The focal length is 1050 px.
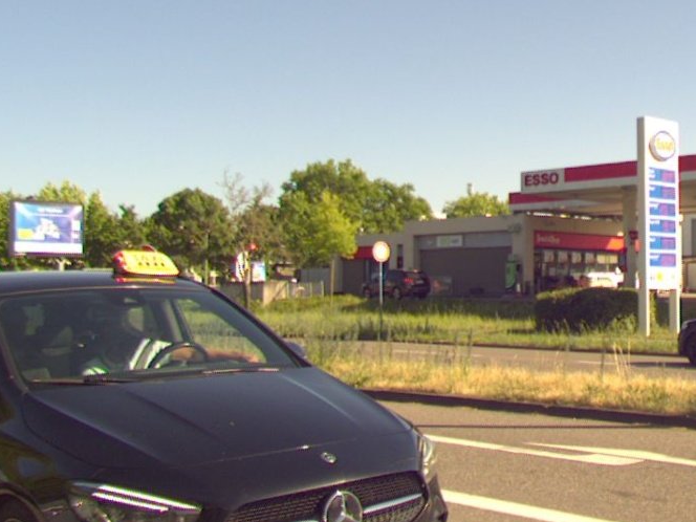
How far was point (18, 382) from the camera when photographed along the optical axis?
458 cm

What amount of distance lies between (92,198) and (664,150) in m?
53.0

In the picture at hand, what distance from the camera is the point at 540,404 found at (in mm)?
11010

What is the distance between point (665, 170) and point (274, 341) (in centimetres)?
2707

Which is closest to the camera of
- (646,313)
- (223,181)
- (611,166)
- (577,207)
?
(646,313)

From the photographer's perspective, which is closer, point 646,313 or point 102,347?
point 102,347

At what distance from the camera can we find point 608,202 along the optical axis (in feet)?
159

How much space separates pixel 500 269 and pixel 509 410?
1769 inches

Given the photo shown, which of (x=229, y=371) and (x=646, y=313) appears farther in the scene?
(x=646, y=313)

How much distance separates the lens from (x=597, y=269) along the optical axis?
59.5 meters

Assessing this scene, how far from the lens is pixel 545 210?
173 ft

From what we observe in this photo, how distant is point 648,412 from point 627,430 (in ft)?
1.71

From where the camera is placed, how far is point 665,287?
30.5 m

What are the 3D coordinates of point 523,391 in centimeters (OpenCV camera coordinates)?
(194, 141, 1139)

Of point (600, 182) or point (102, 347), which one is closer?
point (102, 347)

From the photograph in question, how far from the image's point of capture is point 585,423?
33.2ft

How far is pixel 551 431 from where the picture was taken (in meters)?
9.77

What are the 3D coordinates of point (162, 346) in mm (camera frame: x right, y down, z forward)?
(-1025, 473, 6257)

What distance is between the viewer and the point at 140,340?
20.3 feet

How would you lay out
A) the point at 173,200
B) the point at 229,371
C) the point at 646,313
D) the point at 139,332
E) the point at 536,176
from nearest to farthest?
the point at 229,371
the point at 139,332
the point at 646,313
the point at 536,176
the point at 173,200

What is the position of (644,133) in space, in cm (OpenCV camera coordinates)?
(877, -368, 3009)

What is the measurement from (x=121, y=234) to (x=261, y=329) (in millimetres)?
67682

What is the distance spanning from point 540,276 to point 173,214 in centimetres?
2959
